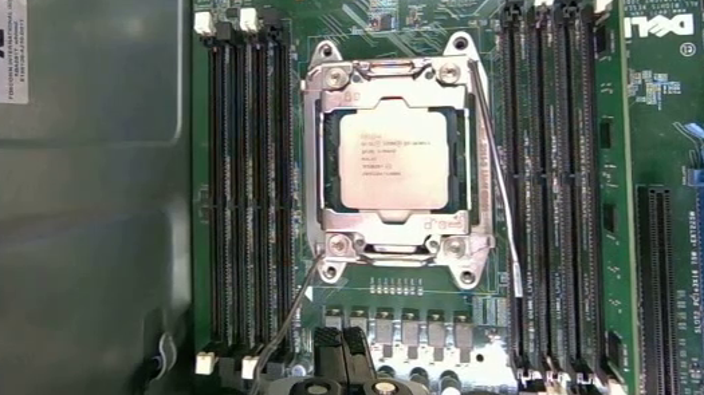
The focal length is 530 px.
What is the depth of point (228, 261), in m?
0.23
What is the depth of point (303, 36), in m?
0.23
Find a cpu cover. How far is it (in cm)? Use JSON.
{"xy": [393, 71], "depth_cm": 21.6}
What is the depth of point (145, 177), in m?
0.21
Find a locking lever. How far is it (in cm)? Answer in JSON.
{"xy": [284, 322], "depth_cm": 22.6}
